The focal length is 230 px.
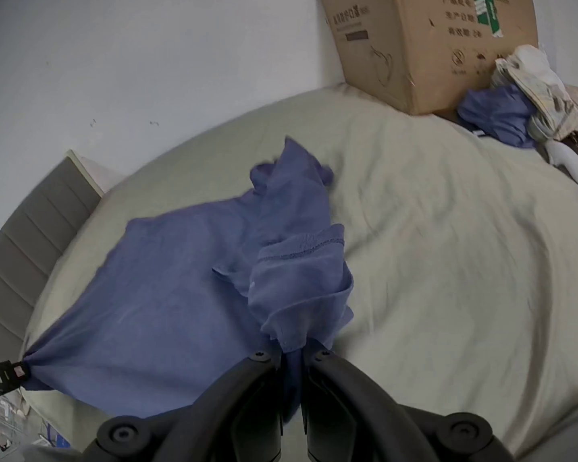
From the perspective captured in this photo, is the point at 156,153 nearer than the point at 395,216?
No

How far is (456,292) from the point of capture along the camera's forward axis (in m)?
0.171

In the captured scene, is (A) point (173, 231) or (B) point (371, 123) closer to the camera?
(A) point (173, 231)

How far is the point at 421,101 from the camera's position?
43.2 centimetres

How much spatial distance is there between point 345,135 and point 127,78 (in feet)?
3.562

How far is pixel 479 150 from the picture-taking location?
293 millimetres

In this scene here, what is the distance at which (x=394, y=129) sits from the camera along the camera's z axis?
0.419 meters

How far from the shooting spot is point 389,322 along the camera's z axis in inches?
7.02

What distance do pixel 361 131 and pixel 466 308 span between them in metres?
0.407

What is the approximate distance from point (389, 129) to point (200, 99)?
88.8cm

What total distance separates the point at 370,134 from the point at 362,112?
15.6 centimetres

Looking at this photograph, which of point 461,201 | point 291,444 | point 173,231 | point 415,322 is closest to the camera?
point 291,444

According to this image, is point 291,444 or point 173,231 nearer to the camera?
point 291,444

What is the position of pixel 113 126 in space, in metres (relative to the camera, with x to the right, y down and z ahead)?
(-0.931, -0.563, 0.902)

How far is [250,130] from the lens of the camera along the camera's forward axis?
2.287 feet

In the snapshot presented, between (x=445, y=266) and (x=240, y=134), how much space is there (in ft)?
2.303

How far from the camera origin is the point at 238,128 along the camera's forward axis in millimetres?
777

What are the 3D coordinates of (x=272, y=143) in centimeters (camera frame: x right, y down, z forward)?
(-4.2, -22.0, 54.6)

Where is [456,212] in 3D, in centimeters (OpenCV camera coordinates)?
(20.4, -2.5, 23.0)

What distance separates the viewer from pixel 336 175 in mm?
357

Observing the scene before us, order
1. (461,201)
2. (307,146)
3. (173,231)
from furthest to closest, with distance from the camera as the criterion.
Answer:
(307,146) > (173,231) > (461,201)

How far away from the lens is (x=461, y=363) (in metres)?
0.129

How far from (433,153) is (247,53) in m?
0.904
